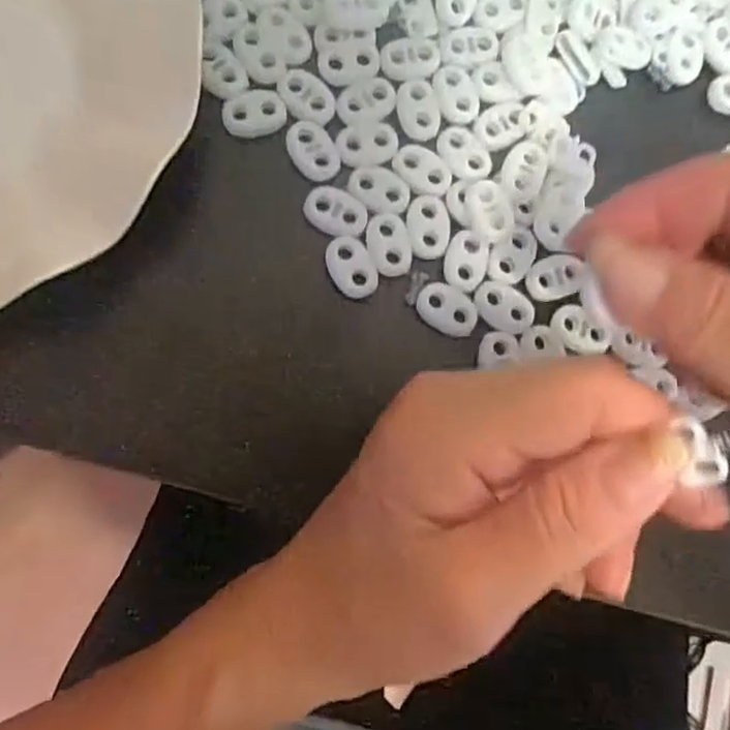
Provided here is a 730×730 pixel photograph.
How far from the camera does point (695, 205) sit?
0.163 meters

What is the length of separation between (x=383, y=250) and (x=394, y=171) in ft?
0.098

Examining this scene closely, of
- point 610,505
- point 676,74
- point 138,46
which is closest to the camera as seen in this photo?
point 610,505

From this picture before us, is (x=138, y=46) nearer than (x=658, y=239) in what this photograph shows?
No

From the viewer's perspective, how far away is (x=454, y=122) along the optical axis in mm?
246

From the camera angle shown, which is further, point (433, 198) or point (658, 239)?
point (433, 198)

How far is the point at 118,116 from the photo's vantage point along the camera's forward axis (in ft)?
0.745

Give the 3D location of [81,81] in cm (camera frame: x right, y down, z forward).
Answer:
(-9.8, -9.8, 23.0)

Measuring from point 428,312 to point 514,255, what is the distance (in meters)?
0.038

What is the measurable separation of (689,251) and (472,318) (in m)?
0.084

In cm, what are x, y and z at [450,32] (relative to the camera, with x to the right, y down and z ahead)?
(3.2, -12.5, 25.1)

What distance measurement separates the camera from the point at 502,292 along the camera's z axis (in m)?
0.239

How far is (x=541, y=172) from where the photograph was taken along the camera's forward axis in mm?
239

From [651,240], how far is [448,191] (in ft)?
0.294

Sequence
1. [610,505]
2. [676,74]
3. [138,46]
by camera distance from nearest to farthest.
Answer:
1. [610,505]
2. [138,46]
3. [676,74]

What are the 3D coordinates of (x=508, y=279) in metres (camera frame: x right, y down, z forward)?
(0.051, -0.031, 0.240)

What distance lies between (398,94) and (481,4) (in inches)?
1.90

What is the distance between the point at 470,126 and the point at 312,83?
59 millimetres

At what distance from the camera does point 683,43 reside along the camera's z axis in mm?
259

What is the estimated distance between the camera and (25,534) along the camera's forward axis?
914mm

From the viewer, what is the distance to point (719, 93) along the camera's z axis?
261 mm

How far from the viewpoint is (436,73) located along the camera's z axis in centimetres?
24.7
